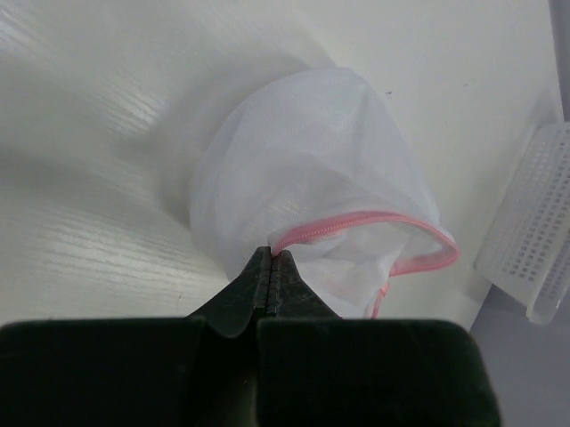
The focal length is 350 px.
Which is the closer of the two, the spot at (164,259) or the spot at (551,369)?
the spot at (164,259)
Which is the closer of the two, the spot at (99,203) or the spot at (533,401)?
the spot at (99,203)
Which is the closer of the two, the spot at (260,264) or the spot at (169,130)?
the spot at (260,264)
